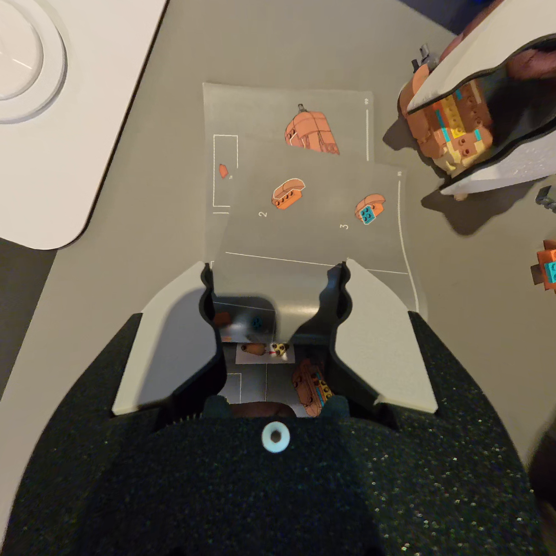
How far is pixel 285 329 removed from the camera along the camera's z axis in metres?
0.133

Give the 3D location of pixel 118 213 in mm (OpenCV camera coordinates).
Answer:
(-116, -47, 169)

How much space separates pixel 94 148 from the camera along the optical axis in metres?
0.163

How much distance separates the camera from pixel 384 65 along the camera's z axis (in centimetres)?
17.9

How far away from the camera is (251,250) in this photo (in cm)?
14.9

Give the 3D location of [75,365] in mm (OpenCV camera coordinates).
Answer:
(-149, 64, 171)

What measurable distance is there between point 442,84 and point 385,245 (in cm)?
9.5

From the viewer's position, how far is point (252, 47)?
17.1 centimetres

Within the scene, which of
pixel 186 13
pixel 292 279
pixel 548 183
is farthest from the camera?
pixel 548 183

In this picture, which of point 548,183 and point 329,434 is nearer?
point 329,434

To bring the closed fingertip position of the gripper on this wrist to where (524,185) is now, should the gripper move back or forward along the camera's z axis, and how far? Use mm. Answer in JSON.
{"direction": "forward", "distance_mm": 47}

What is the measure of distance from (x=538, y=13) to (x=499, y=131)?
0.319ft

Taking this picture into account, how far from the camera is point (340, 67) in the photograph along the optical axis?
0.177 m

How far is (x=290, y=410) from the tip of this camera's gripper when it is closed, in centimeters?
9.7

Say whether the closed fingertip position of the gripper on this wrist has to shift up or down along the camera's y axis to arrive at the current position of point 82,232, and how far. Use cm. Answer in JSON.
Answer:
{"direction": "up", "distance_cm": 2.3}

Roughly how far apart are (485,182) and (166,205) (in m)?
0.216

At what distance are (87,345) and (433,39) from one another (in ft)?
1.151

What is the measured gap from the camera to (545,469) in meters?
0.204

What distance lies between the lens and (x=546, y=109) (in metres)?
0.190

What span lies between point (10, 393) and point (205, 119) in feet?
0.799

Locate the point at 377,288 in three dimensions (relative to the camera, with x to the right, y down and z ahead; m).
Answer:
(0.043, 0.005, 0.101)

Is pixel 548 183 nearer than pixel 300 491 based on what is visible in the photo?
No

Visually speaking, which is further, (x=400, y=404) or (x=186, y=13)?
(x=186, y=13)

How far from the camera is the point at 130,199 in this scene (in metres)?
0.170

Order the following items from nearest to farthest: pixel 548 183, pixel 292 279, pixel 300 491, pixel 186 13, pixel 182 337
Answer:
pixel 300 491
pixel 182 337
pixel 292 279
pixel 186 13
pixel 548 183

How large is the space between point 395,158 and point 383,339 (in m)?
0.166

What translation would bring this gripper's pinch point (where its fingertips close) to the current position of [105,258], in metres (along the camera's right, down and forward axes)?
(-0.125, -0.005, 0.026)
